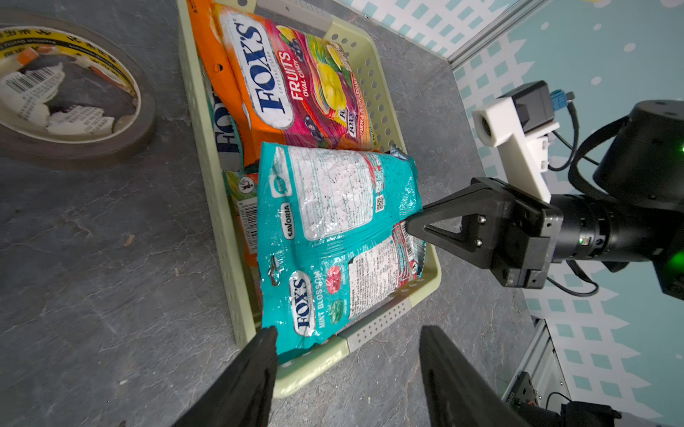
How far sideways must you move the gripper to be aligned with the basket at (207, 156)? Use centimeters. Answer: 9.0 centimeters left or so.
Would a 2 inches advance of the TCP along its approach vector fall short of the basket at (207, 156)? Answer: yes
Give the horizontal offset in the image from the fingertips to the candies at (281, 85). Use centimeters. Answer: Estimate: 5.3 centimeters left.
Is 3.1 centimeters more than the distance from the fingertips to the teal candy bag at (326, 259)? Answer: no
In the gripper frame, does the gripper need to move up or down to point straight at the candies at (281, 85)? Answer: Go up.
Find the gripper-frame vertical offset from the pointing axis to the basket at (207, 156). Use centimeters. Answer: Go 4.5 centimeters up.
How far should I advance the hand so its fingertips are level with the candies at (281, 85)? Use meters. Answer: It's 0.159 meters.
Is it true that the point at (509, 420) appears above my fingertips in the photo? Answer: No.
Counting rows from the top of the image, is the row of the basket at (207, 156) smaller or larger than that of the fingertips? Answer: The row number is smaller for the basket at (207, 156).
